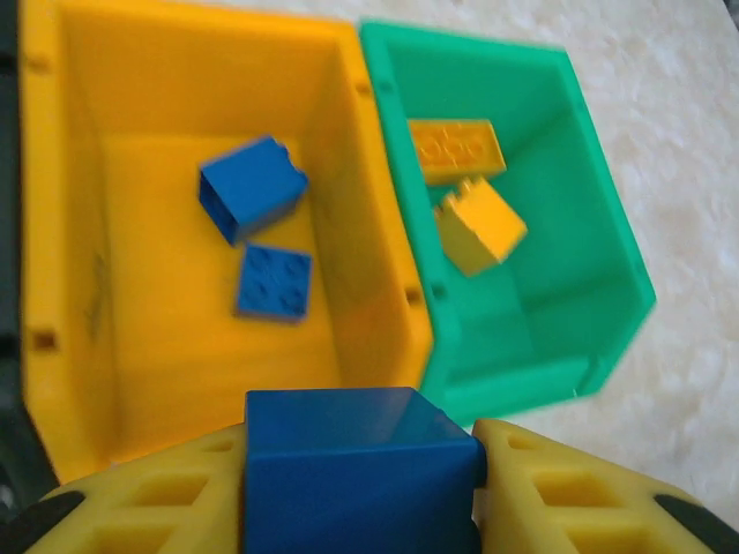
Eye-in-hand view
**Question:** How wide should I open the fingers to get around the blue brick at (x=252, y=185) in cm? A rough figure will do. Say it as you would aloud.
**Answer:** five centimetres

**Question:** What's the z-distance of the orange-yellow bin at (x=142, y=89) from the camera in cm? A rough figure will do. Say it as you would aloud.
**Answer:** nineteen centimetres

